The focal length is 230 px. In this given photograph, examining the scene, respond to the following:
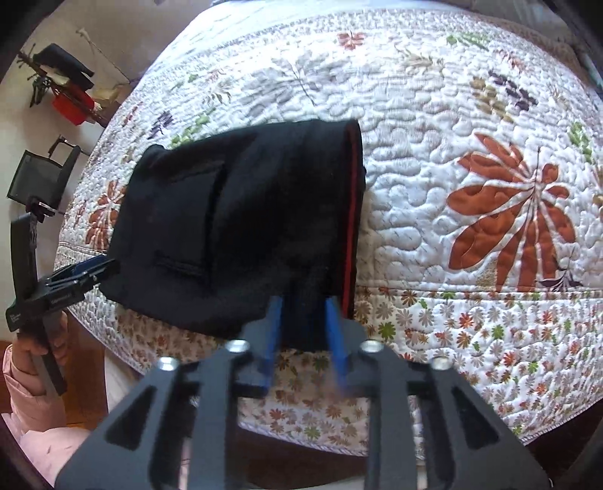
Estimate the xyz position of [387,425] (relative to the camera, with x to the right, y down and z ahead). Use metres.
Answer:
(0.021, 0.045, 0.043)

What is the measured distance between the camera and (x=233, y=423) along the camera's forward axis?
0.047 metres

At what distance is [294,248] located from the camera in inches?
5.77

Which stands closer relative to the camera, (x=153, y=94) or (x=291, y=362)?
(x=291, y=362)

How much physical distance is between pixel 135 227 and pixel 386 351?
0.275 m

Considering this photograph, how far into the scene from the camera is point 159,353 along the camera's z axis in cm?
20.9

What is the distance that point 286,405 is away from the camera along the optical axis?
0.161 metres

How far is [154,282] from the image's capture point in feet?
0.624

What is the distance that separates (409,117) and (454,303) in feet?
0.589

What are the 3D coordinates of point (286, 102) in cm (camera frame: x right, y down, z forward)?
(-2.1, -17.9, 24.6)

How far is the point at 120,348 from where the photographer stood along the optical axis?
0.231 m

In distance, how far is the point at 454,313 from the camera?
147 mm

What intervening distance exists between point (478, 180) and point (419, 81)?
0.147m

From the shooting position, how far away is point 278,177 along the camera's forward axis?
0.144 m

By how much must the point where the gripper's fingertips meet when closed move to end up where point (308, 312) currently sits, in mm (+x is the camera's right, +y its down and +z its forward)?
(2, 2, 7)

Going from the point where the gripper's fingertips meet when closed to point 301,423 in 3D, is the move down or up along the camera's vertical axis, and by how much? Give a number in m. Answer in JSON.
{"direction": "down", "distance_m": 0.111}

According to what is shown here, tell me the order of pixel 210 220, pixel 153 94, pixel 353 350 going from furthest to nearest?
1. pixel 153 94
2. pixel 210 220
3. pixel 353 350

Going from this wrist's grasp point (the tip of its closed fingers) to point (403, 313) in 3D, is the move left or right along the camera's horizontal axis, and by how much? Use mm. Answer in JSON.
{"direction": "right", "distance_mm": 75}

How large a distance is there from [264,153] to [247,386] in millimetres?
141

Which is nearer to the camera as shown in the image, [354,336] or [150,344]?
[354,336]

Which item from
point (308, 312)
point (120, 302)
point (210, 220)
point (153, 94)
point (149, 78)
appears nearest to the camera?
point (308, 312)

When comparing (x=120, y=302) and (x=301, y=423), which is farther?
(x=120, y=302)

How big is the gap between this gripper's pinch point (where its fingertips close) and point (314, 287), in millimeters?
16

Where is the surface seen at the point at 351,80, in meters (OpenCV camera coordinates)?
(0.059, -0.207, 0.228)

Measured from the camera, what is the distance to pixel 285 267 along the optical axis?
0.483 ft

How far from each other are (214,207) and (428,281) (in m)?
0.177

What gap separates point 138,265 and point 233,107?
0.243 metres
